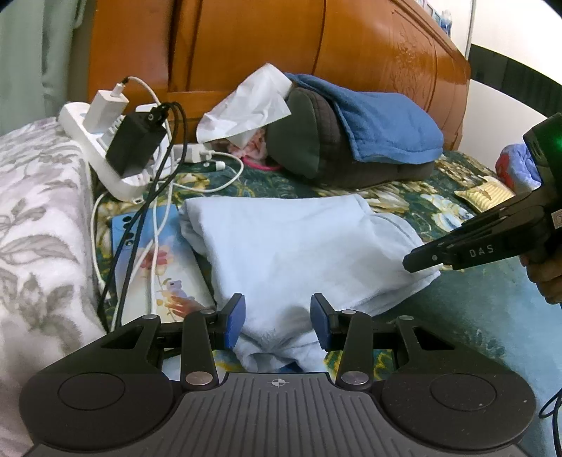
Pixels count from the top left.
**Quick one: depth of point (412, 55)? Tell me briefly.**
Measured from the camera, point (412, 55) is 0.634 m away.

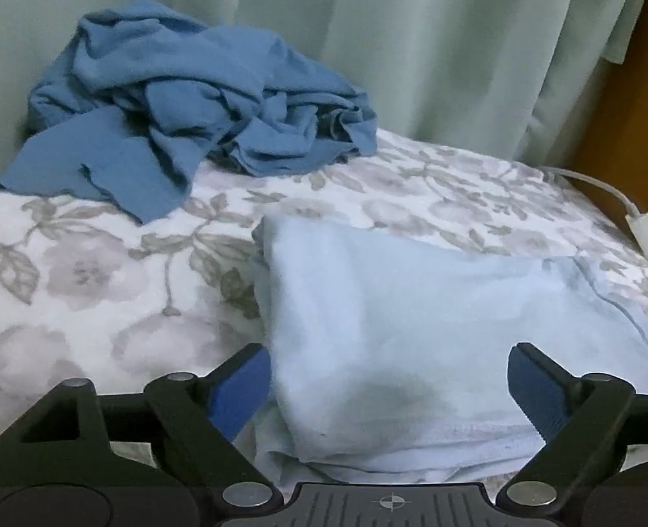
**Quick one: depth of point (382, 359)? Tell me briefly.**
Measured from the camera, point (382, 359) is 0.208 m away.

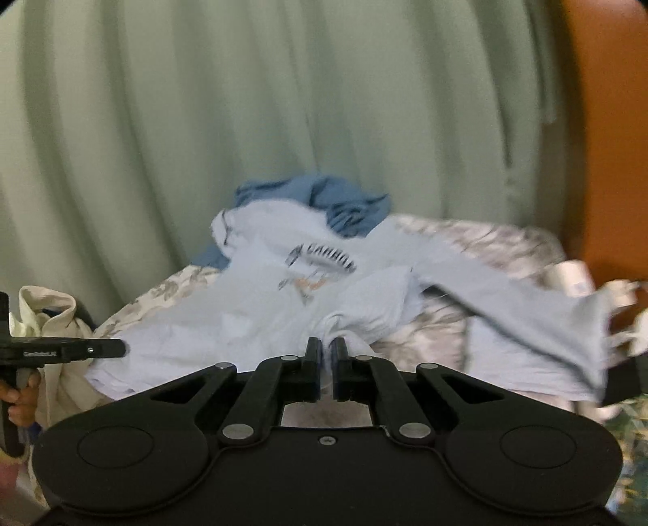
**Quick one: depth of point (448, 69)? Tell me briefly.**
Measured from the camera, point (448, 69) is 0.377 m away.

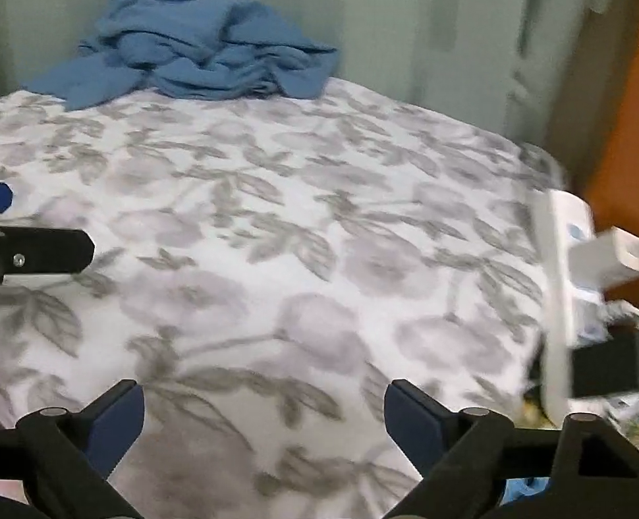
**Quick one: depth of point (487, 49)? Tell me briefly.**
Measured from the camera, point (487, 49) is 0.517 m away.

